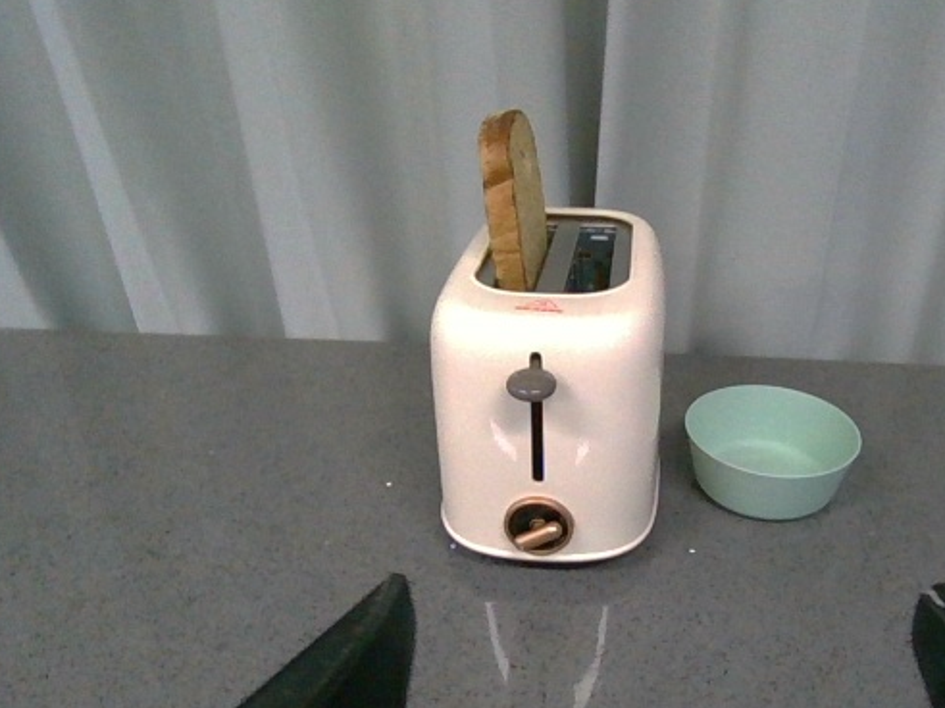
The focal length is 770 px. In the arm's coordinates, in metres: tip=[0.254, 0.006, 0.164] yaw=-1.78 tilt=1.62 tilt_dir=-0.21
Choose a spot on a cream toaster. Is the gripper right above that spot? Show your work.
Cream toaster: at (549, 414)
Going straight down, the gripper lands: below the picture
Offset right in the picture ≈ -0.027 m
Offset up in the picture ≈ 0.280 m
Picture right, in the arm's axes = (cos(yaw), sin(yaw)) = (cos(-1.78), sin(-1.78)) = (-0.208, -0.978)
Picture up, in the arm's axes = (-sin(yaw), cos(yaw)) = (0.978, -0.208)
Move = offset right · picture right + offset up · picture up = -0.027 · (-0.208, -0.978) + 0.280 · (0.978, -0.208) = (0.279, -0.032) m
Target = tip + move = (0.254, 0.006) + (0.279, -0.032) = (0.533, -0.026) m
Length of the move = √(0.279² + (-0.032)²) = 0.281 m
Lined up (within 0.02 m)? 0.281 ≥ 0.02, so no
